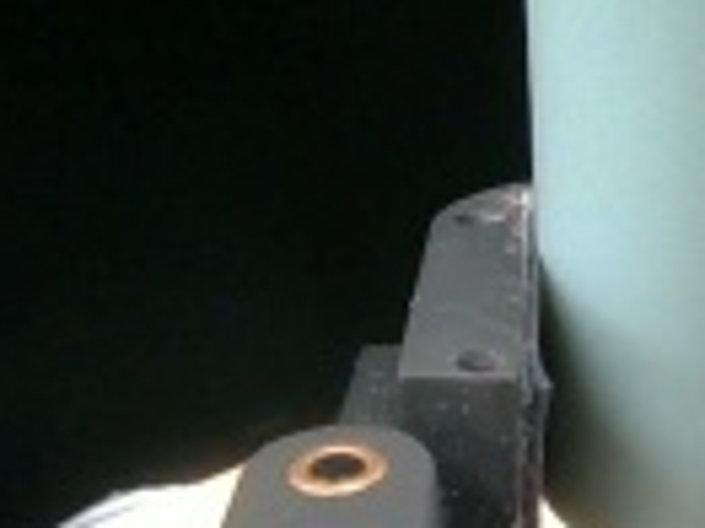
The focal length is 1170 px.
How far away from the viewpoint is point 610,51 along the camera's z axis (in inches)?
3.05

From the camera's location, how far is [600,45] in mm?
78

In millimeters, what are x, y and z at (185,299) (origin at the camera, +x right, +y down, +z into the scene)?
(-172, 38, 1343)

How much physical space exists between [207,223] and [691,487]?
1242 millimetres

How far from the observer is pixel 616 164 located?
0.080 metres

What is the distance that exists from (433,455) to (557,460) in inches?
0.86

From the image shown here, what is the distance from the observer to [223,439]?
142.8cm

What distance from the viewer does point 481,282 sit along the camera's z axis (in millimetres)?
88

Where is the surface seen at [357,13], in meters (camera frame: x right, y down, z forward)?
(0.012, -0.269, 1.277)

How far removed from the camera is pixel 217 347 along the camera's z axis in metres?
1.380

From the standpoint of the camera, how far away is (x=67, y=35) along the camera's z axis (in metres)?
1.189

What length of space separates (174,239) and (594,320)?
1.239 meters

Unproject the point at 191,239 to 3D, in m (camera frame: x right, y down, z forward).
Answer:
(-0.163, -0.026, 1.316)

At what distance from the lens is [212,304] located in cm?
135.4

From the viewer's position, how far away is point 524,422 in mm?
77
